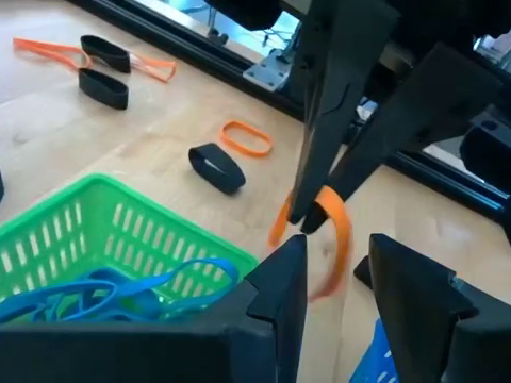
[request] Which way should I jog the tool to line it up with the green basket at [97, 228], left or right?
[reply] left
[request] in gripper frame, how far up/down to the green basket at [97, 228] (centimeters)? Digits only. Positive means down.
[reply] 4
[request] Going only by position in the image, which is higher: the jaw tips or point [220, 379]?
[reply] the jaw tips
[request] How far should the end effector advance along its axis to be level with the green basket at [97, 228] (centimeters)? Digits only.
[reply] 9
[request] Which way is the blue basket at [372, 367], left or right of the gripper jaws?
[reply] right
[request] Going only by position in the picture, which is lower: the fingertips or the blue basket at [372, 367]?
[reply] the blue basket at [372, 367]
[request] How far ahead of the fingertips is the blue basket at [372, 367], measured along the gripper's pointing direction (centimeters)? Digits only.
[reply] 4
